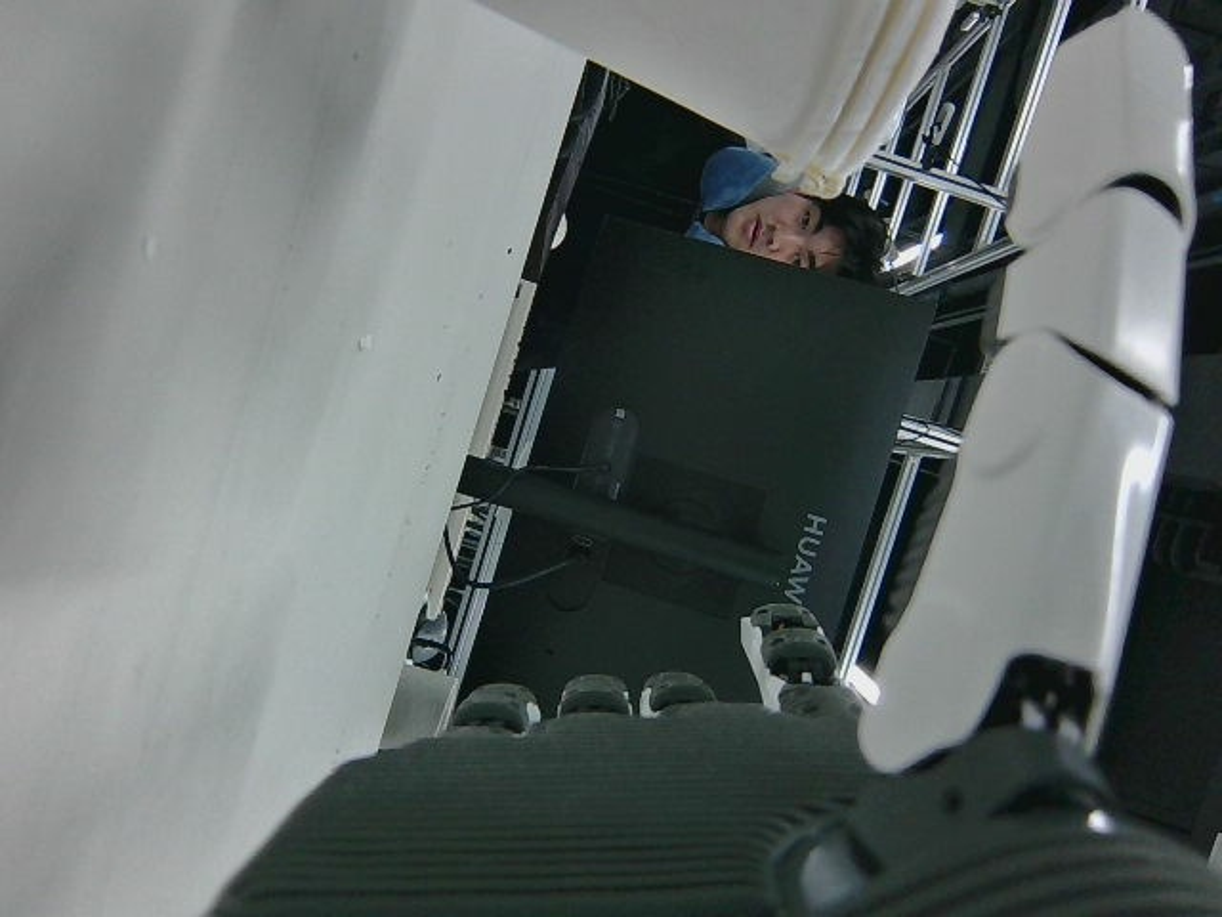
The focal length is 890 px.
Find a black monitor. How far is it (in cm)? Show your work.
Location: (760, 373)
Opposite edges: (535, 447), (862, 540)
Size in the image = sqrt((862 - 535)**2 + (540 - 447)**2) = 340 px
True size ~ 31.1 cm
Distance from the camera = focal length * true size / size in the image = 890 * 31.1 / 340 = 81.4 cm
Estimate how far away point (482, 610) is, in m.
0.843
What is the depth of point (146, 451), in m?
0.172
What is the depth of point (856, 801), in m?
0.086
